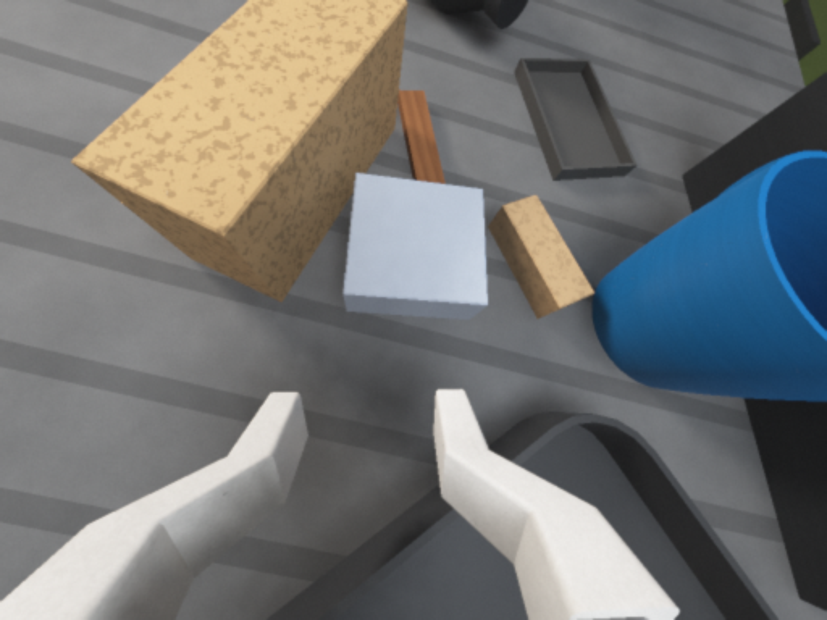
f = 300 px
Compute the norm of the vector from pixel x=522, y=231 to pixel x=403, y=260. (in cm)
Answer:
6.7
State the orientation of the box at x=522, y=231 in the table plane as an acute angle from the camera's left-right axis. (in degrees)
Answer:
66
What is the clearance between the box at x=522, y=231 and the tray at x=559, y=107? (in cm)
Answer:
4.1
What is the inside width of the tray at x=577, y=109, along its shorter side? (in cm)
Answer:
5.2
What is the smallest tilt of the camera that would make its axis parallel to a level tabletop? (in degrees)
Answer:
71
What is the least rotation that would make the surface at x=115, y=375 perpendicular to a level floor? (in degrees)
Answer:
90
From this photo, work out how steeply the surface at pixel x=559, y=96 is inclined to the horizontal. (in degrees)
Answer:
0
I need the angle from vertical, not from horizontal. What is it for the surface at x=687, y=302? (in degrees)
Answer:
3
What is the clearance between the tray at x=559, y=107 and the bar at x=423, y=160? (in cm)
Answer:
7.6
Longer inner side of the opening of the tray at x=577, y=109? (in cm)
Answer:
9.1
